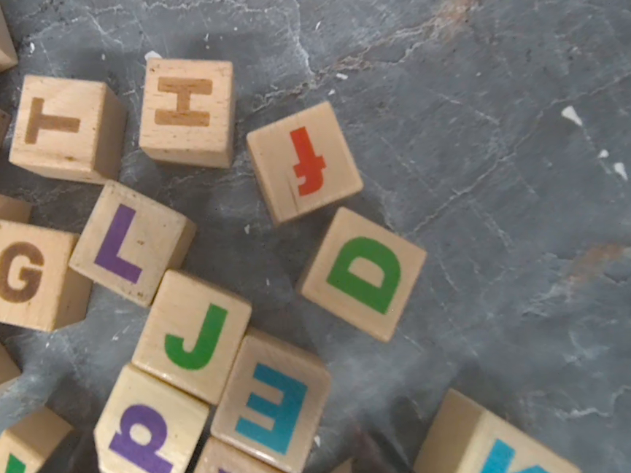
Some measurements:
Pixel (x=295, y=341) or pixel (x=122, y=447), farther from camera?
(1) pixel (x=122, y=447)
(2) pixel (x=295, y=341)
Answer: (2) pixel (x=295, y=341)
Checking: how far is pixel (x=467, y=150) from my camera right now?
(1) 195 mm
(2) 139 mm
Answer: (1) 195 mm
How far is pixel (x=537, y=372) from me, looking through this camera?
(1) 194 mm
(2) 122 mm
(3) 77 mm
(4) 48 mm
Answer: (1) 194 mm
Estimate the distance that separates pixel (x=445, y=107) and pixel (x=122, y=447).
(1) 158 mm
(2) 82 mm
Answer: (1) 158 mm
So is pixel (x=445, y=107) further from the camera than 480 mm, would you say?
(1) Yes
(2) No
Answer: (2) No
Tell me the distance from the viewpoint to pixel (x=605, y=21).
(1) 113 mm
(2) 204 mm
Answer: (2) 204 mm
